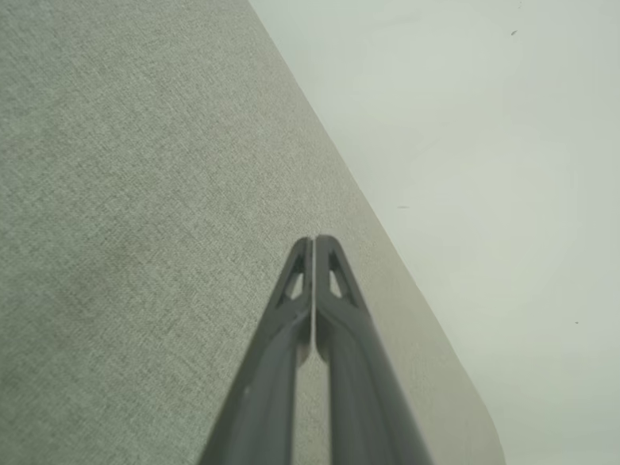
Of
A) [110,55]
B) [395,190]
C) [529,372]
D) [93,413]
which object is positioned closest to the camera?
[93,413]

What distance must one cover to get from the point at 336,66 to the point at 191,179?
1.317 feet

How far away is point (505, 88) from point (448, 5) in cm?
13.9

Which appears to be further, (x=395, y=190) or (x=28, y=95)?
(x=395, y=190)

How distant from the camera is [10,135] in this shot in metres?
0.148

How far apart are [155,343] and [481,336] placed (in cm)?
75.9

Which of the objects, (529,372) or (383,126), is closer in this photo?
(383,126)

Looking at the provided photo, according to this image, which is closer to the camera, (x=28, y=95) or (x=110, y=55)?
(x=28, y=95)

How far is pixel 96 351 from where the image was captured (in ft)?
0.491

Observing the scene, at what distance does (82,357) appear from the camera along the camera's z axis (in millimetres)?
145

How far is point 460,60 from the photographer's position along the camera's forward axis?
1.725ft

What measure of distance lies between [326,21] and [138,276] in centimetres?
47.5

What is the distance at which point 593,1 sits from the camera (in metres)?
0.468

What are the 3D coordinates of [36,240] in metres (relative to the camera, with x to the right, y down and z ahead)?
(-0.105, 0.003, 0.144)

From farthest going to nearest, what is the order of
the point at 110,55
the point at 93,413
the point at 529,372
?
the point at 529,372 → the point at 110,55 → the point at 93,413

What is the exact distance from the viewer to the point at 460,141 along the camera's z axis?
58.4cm

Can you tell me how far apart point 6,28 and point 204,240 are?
13.1cm

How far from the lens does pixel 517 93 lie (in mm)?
537

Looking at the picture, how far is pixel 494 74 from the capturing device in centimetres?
53.0

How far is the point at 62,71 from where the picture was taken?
178mm

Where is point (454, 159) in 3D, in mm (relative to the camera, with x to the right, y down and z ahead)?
(225, -114, 600)

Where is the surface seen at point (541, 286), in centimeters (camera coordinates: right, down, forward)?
(42.7, 10.0, 70.0)

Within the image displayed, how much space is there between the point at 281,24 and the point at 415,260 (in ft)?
1.468
